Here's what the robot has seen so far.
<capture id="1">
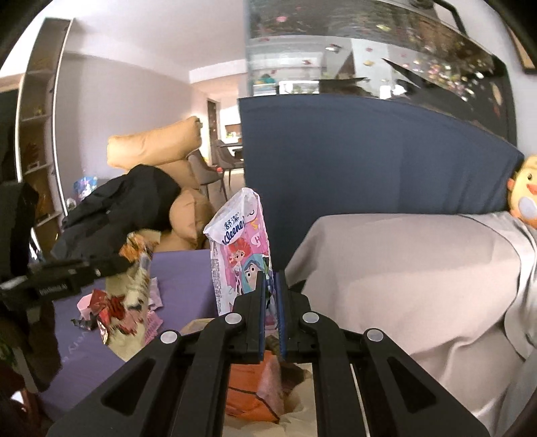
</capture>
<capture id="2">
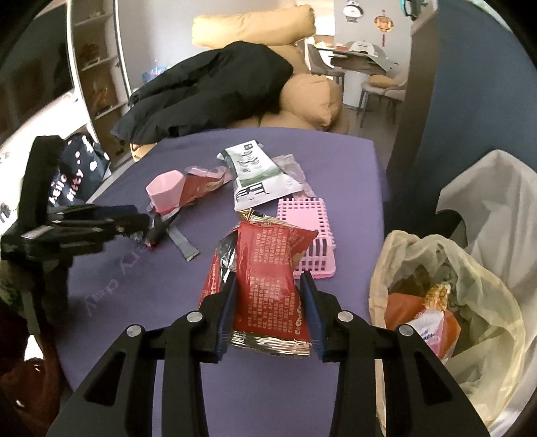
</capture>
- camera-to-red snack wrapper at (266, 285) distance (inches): 4.1
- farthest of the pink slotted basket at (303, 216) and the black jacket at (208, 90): black jacket
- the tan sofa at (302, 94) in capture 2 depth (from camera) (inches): 19.8
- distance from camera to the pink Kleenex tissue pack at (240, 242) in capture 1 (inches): 5.6
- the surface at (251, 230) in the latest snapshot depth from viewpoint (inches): 4.8
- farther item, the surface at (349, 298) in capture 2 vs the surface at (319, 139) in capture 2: surface at (319, 139) in capture 2
